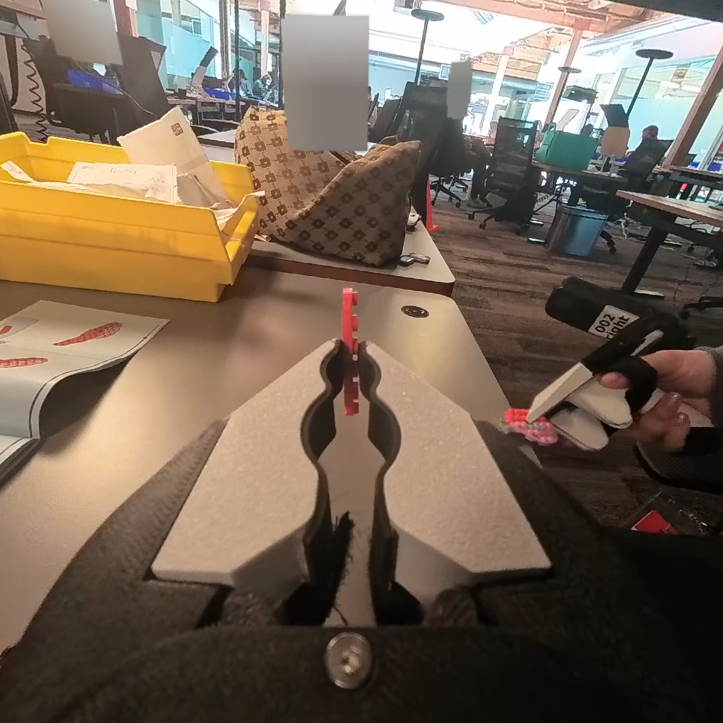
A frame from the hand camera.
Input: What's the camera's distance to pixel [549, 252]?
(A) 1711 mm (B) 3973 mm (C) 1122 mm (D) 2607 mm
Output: B
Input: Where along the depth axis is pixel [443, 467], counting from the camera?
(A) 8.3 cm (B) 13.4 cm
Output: A
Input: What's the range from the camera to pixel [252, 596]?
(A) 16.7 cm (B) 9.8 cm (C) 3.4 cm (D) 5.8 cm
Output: D
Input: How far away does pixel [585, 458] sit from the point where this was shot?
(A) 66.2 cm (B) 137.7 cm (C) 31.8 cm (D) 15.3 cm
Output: B
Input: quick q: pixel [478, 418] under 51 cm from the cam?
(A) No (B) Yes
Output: B
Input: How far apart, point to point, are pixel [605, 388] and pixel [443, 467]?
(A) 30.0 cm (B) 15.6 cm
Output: A
